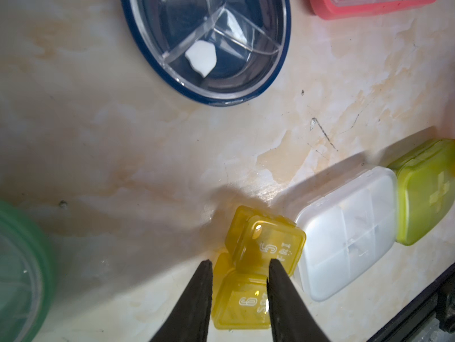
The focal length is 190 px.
- What's the depth of the white pillbox seen at [344, 234] in this frame?
- The depth at the white pillbox seen at [344, 234] is 13.0 cm.
- Shift the hand to face the yellow pillbox seen at [241, 305]: how much over and up or down?
- The end effector points straight at the yellow pillbox seen at [241, 305] after shifting 0.2 cm right and 1.7 cm down.
- Relative to the gripper, how far over to the left or right is the lime pillbox seen at [426, 189]?
- Relative to the jaws, the side-to-side position of the lime pillbox seen at [426, 189] is 16.3 cm right.
- My fingers vs the white pillbox seen at [344, 234]: how far apart, left to right?
- To be in line with the white pillbox seen at [344, 234], the fingertips should slide 7.3 cm right.
- How far is it, along the gripper's heading, from the fingertips to the lime pillbox seen at [426, 189]?
- Along the tool axis, the lime pillbox seen at [426, 189] sits beyond the tool tip by 7.5 cm.
